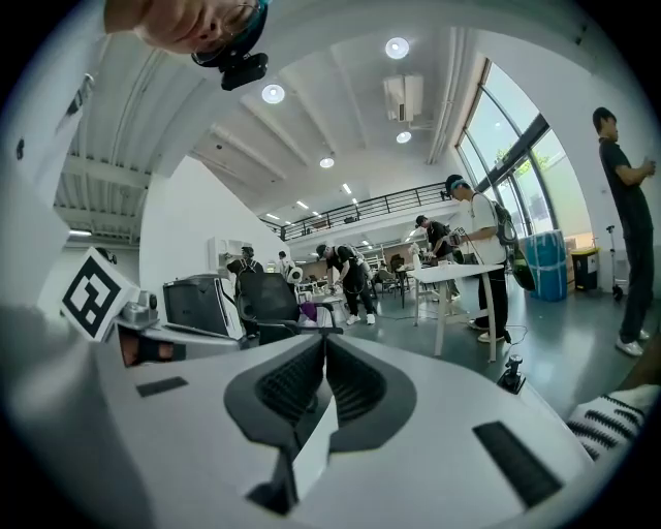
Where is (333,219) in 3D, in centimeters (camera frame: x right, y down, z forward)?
(12.1, -179.6, 653.2)

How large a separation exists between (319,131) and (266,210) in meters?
4.066

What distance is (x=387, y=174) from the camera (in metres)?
5.423

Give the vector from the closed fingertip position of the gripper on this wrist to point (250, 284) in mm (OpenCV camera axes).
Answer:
(-569, 114, 943)

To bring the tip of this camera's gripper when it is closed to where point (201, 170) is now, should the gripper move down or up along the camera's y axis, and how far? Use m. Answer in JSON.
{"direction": "up", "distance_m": 1.977}

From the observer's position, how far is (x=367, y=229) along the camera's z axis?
18.710 ft

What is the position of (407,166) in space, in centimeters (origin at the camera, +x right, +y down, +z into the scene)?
(301.1, -369.6, 518.0)

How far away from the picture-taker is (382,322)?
7.061ft

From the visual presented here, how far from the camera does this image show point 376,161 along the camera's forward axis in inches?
212.31

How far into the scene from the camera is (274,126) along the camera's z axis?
3.987m

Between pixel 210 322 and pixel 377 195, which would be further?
pixel 377 195

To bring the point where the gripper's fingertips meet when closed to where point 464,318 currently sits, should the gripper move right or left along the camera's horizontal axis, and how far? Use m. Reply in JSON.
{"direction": "right", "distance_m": 0.943}

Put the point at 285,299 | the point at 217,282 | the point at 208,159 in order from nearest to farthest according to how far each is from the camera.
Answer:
the point at 285,299
the point at 217,282
the point at 208,159

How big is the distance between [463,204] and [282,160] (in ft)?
22.310

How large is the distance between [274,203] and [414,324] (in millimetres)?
7019

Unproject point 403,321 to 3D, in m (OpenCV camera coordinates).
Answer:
(1.043, 0.862, 2.028)

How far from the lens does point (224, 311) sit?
1.509m

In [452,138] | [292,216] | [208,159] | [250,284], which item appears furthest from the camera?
[292,216]

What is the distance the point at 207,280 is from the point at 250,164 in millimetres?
5844

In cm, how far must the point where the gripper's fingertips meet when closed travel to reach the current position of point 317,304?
123.5

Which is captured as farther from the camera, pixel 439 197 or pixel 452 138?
pixel 439 197

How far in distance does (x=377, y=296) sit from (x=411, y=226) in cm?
332.4

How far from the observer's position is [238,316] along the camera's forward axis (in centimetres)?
176.6

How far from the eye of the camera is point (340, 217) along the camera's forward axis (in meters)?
6.406

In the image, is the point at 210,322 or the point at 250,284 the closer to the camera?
the point at 250,284

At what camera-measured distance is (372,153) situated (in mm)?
5346

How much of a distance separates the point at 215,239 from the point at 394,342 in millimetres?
3397
